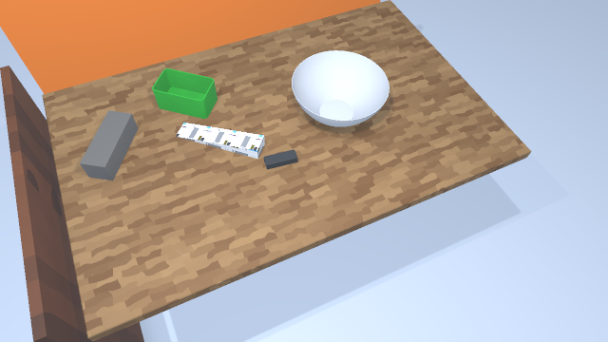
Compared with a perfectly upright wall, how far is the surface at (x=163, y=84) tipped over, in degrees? 0°.
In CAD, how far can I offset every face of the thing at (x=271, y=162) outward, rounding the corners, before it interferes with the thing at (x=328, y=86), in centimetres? 8.6 cm.
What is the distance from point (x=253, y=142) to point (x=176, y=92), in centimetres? 28.4 cm.
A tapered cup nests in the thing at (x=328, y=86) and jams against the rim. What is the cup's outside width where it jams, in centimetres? 23.1 cm.
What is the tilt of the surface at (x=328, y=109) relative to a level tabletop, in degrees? 0°.
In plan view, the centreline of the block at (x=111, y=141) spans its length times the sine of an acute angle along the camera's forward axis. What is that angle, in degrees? 81°.
